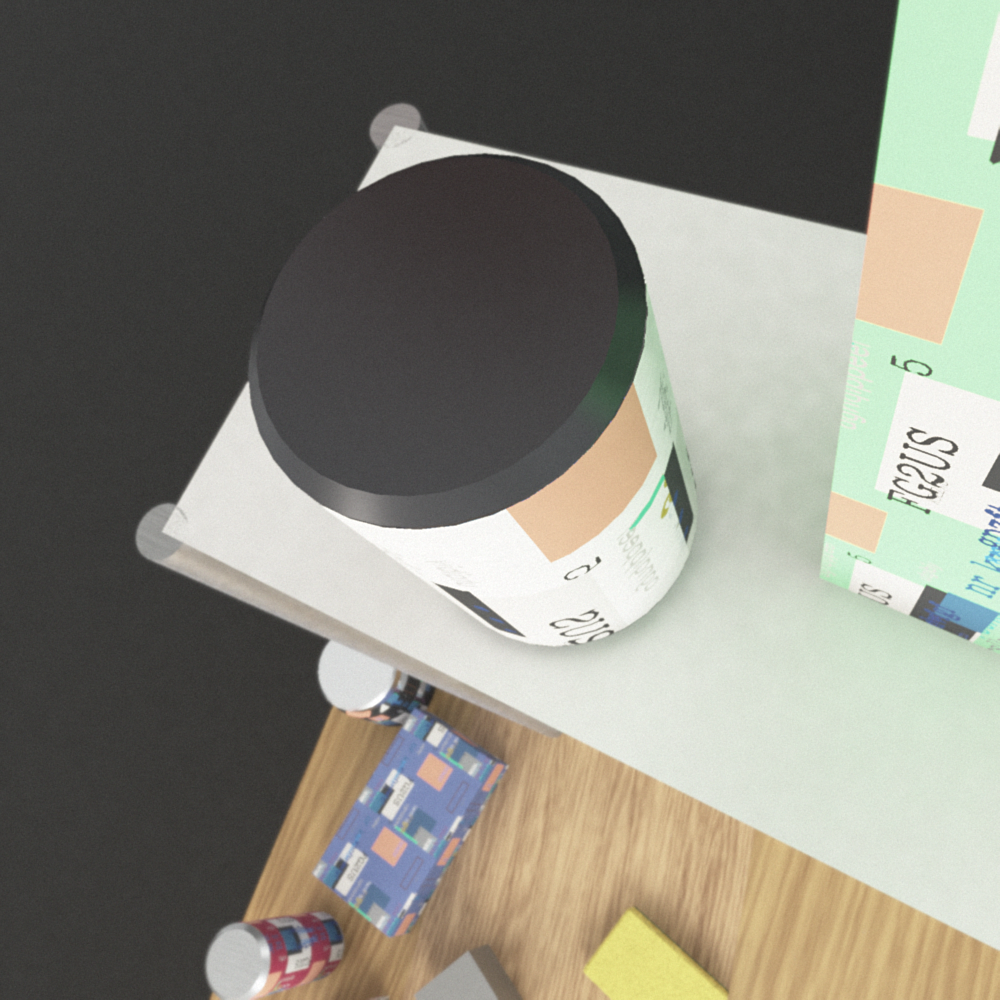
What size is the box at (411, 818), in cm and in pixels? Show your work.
Physical span ≈ 16.2 cm
Endpoints: (356, 909), (464, 735)
Span in pixels = sqrt((464 - 356)^2 + (909 - 735)^2) = 205 px
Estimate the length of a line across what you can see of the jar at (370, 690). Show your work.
Physical span ≈ 8.8 cm
Endpoints: (318, 667), (412, 709)
Span in pixels = sqrt((412 - 318)^2 + (709 - 667)^2) = 103 px
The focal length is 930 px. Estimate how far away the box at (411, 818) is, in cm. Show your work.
Depth = focal length * physical span / span in pixels = 930 * 16.2 / 205 = 73.5 cm
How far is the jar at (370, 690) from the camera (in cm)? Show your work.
Depth = focal length * physical span / span in pixels = 930 * 8.8 / 103 = 79.5 cm
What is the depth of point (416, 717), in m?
0.790
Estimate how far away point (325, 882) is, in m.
0.764
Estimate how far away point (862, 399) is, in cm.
13.7
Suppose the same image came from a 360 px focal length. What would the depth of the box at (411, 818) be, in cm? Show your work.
Depth = focal length * physical span / span in pixels = 360 * 16.2 / 205 = 28.4 cm
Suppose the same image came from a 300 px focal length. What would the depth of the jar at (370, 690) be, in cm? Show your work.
Depth = focal length * physical span / span in pixels = 300 * 8.8 / 103 = 25.6 cm
